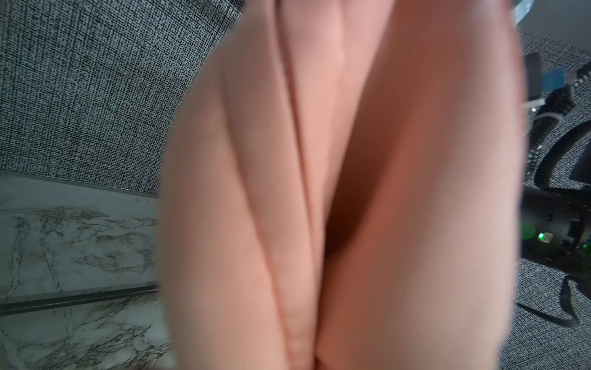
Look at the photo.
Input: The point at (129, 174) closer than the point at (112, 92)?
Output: No.
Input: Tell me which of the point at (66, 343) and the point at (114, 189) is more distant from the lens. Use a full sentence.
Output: Depth comparison of the point at (66, 343) and the point at (114, 189): the farther is the point at (114, 189).
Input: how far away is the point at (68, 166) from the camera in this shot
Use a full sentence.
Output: Along the camera's viewing axis, the point at (68, 166) is 411 mm out.
